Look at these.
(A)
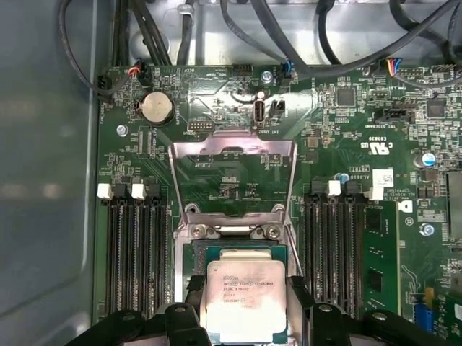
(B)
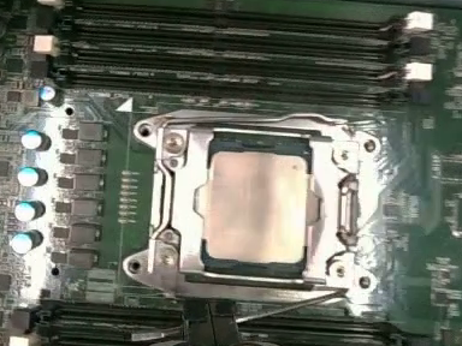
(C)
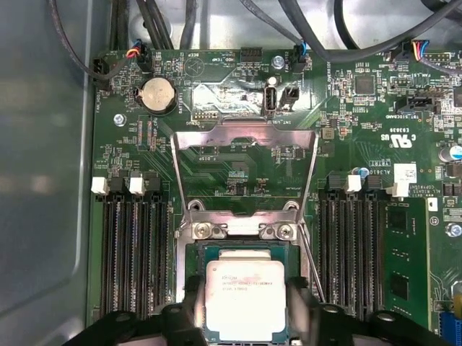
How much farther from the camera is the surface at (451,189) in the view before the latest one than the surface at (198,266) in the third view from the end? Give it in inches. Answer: 1.6 inches
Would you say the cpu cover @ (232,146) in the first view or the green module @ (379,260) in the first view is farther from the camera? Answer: the cpu cover
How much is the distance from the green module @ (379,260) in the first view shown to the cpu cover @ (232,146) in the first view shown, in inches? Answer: 4.2 inches
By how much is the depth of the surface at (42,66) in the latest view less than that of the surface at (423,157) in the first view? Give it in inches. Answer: 1.8 inches
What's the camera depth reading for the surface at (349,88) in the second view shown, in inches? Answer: 8.1 inches
